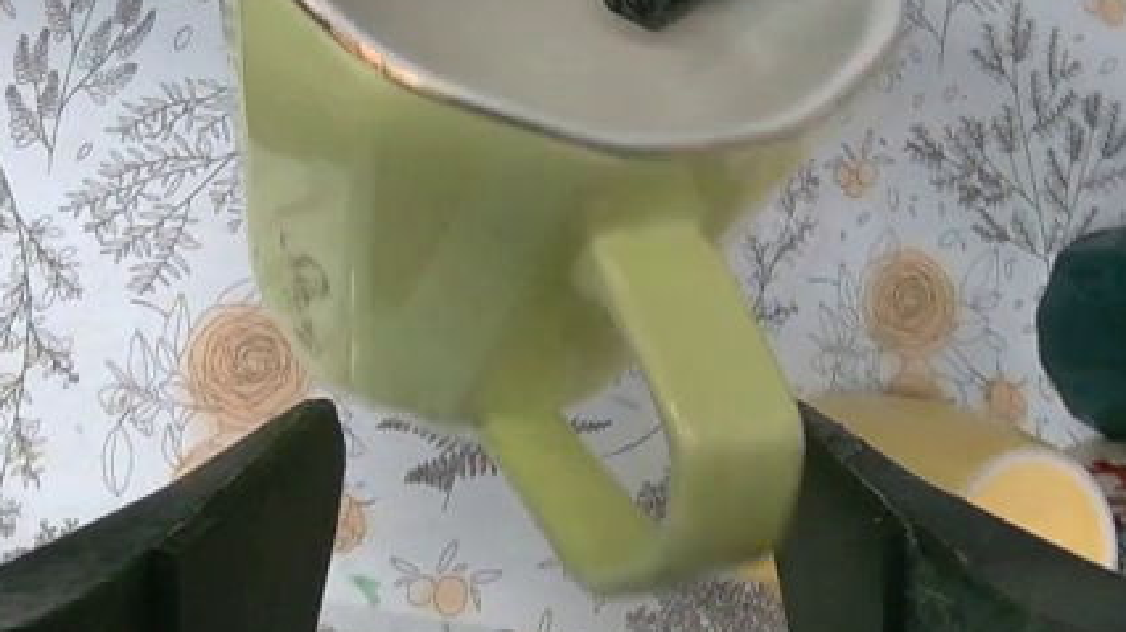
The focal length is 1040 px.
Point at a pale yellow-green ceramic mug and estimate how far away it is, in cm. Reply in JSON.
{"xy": [500, 178], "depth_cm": 10.7}
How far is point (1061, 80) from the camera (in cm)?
41.2
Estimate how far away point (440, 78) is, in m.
0.101
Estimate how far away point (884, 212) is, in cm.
38.8
